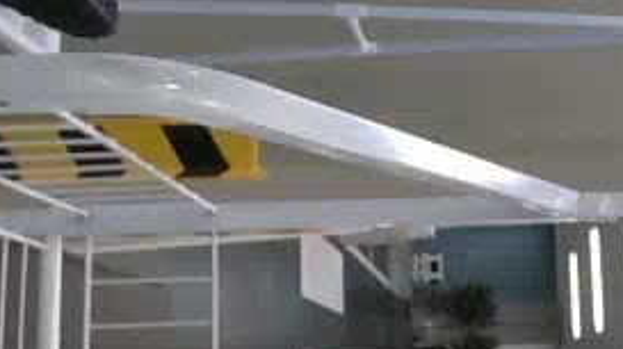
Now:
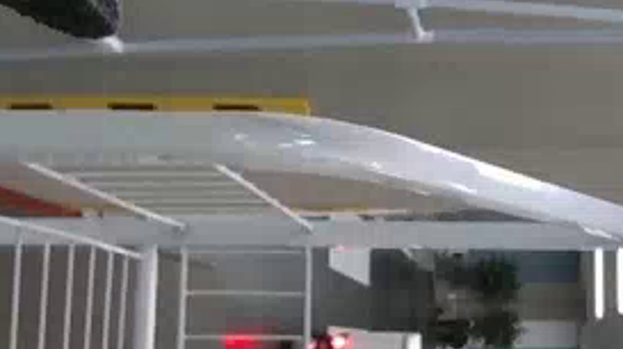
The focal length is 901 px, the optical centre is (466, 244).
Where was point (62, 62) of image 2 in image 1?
hidden
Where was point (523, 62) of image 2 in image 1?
[471, 72]
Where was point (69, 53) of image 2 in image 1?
hidden
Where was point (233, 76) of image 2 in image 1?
hidden
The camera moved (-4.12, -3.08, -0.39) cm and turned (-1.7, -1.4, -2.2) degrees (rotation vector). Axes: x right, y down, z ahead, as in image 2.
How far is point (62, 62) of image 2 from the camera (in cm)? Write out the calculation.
Match in image 1: hidden, so can't triangulate
Depth ≈ 162.2 cm
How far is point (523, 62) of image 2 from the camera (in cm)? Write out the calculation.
Match in image 1: (471, 72)
Lens distortion: small
Without the rotation = (471, 72) rotated by (1.7, 1.4, 2.2) degrees = (500, 45)
Shift in x = 500 - 523 = -23 px
Pixels from centre = 500 - 466 = 34 px
Depth = (focal length · move right - pixels from centre · move ahead) / shift = (901 · (-4.12) - 34 · (-0.39)) / (-23) = (-3712.12 - (-13.26)) / (-23) = -3698.86 / (-23) = 160.8 cm
